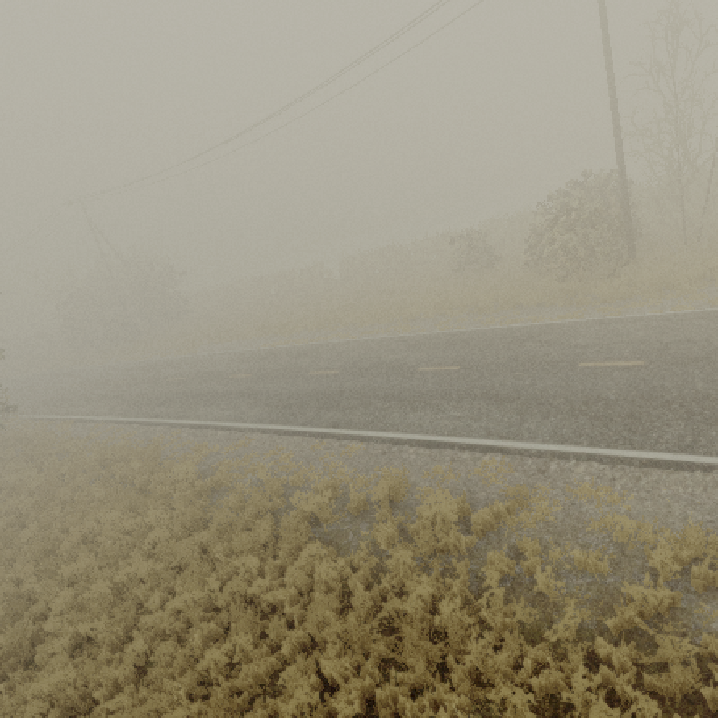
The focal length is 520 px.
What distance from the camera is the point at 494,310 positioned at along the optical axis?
2061 cm

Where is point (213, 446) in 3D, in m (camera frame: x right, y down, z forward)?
(-4.68, 2.84, 16.59)

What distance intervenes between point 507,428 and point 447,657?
5797 mm

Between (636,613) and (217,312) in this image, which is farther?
(217,312)

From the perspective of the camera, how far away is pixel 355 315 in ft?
83.5

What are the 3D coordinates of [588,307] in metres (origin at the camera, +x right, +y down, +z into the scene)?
(7.87, -1.75, 17.79)

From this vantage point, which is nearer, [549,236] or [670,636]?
[670,636]

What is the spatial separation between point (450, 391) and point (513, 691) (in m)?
8.62

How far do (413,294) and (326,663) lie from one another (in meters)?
20.9

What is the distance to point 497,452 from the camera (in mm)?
11111

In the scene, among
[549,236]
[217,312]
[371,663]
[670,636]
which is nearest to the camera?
[670,636]

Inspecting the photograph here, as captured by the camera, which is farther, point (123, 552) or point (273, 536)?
point (123, 552)

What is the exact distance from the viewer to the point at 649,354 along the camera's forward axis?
1264 centimetres

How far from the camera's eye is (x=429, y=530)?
356 inches

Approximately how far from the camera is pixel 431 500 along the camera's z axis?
942 cm

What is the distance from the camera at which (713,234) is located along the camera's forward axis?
1976cm

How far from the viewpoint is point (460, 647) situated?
6.97m

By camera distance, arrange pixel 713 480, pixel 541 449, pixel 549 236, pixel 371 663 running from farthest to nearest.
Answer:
pixel 549 236 → pixel 541 449 → pixel 713 480 → pixel 371 663

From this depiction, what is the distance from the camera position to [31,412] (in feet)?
97.4

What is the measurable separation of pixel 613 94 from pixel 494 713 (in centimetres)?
2012

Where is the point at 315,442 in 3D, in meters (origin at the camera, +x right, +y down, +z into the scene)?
(-1.23, 2.39, 14.50)
